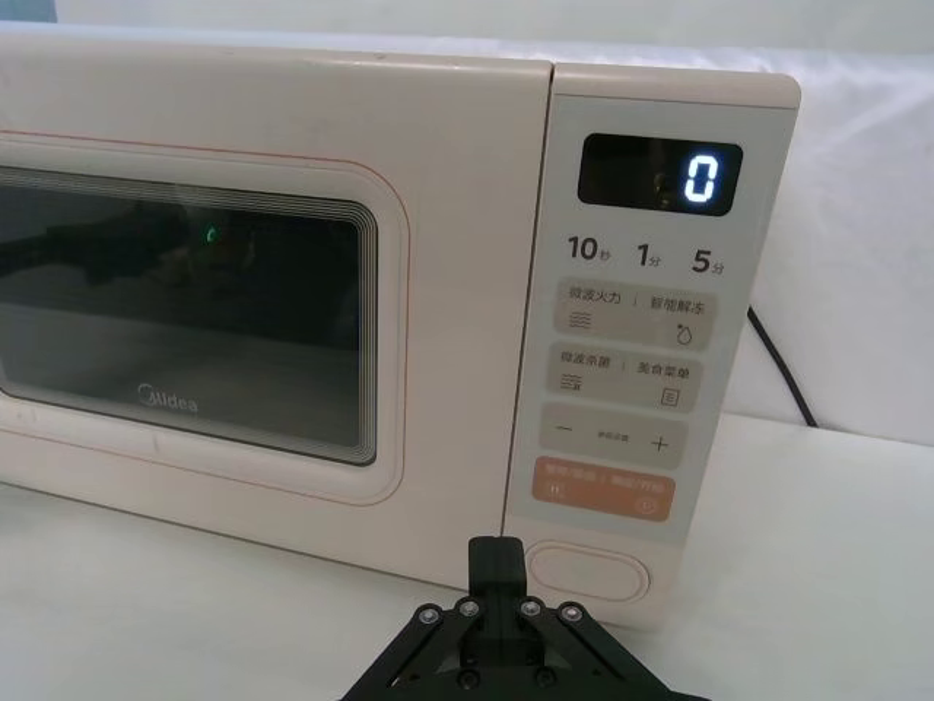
From this photo, how wide is the control panel at 635,365 in centimeters? Answer: Approx. 7.9 centimeters
how long is the thing, the control panel at 635,365
Report lengths in centimeters. Answer: Approx. 19.7 centimeters
How much does the orange key at 604,488 measure along its longest side in centimeters? Answer: Approx. 6.0 centimeters
what depth is the button at 587,574 at
Report lengths in centimeters. Answer: Approx. 26.6 centimeters
